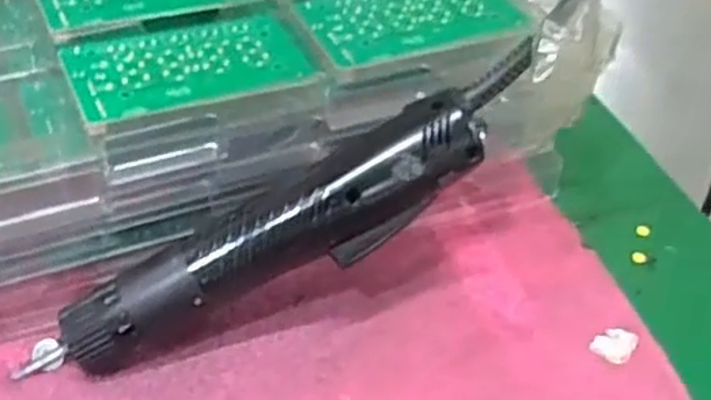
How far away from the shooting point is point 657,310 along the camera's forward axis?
1.509 ft

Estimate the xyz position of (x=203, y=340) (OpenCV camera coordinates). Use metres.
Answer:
(-0.071, 0.065, 0.377)

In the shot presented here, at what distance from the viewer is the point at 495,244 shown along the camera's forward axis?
1.456ft

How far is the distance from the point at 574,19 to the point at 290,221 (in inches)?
5.48

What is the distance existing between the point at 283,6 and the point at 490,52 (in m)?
0.10

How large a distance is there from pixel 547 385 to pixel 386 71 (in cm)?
15.8

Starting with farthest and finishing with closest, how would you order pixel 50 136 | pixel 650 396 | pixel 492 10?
pixel 492 10 > pixel 650 396 > pixel 50 136

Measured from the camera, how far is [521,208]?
1.514ft

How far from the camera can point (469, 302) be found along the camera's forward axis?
41.1 cm

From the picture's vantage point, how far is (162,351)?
1.212 feet

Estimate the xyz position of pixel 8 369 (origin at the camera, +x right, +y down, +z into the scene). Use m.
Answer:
(-0.155, 0.076, 0.352)

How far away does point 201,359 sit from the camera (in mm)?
371

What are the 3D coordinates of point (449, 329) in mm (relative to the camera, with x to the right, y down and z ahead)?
(44, 62, 398)

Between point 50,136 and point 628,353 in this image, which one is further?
point 628,353

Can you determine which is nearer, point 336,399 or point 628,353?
point 336,399

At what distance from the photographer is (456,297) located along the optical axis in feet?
1.35

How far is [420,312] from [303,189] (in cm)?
9.3

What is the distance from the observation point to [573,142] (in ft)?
1.69

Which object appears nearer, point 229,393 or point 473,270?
point 229,393

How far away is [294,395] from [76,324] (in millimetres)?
101

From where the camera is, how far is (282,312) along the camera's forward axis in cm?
39.4

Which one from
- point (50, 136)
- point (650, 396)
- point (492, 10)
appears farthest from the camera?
point (492, 10)

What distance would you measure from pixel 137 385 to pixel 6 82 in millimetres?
154
